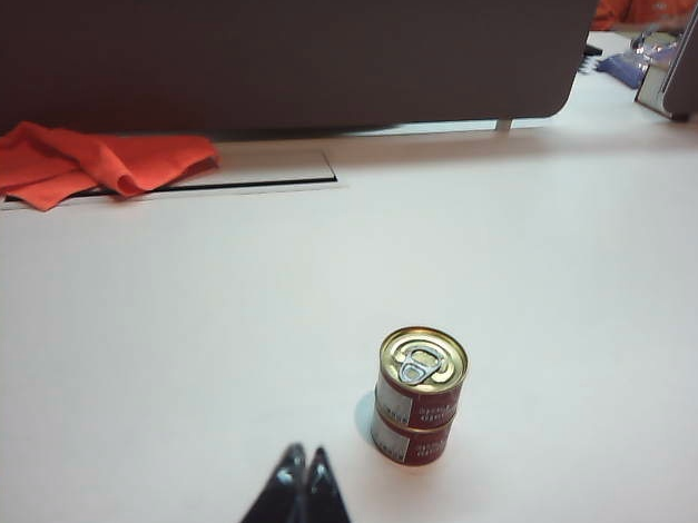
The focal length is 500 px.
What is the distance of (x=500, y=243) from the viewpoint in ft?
1.826

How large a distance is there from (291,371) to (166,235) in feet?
0.758

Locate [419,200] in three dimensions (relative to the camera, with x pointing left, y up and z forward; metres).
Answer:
(-0.087, 0.075, 0.623)

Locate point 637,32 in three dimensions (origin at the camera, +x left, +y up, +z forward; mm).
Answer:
(-943, 749, 1648)

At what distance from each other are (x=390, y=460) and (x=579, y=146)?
661mm

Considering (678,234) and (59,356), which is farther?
(678,234)

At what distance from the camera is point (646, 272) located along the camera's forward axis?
0.526 metres

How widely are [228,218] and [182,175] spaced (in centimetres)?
12.4

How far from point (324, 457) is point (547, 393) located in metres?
0.178

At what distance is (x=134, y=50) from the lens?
61.5 centimetres

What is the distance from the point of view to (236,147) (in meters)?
0.716

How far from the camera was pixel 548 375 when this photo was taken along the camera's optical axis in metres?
0.400

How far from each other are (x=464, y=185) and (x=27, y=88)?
55.1 centimetres

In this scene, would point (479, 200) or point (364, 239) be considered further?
point (479, 200)

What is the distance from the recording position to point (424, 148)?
0.756 metres

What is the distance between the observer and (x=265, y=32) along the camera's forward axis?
63.8cm

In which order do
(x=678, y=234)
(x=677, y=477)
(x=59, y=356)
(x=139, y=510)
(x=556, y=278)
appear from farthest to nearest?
(x=678, y=234)
(x=556, y=278)
(x=59, y=356)
(x=677, y=477)
(x=139, y=510)

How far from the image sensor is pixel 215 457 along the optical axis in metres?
0.326

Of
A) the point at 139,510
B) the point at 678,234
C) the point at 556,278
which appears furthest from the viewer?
the point at 678,234

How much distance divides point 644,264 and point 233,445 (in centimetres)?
45.7

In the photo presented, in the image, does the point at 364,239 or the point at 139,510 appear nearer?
the point at 139,510

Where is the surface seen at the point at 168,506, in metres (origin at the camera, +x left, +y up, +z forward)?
(0.106, -0.144, 0.299)

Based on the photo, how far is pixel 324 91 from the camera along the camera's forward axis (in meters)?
0.706
